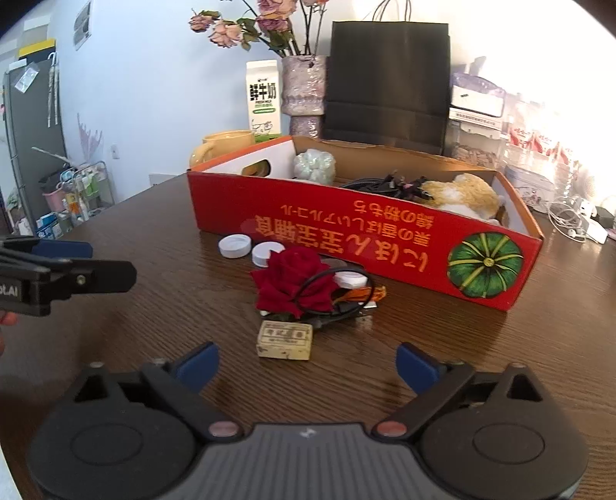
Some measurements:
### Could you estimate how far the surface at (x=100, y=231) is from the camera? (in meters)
roughly 0.325 meters

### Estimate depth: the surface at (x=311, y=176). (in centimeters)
roughly 38.9 centimeters

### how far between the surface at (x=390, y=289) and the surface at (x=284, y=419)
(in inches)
roughly 5.2 inches

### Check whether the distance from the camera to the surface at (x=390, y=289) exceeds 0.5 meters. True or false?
false

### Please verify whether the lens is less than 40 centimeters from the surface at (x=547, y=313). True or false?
true

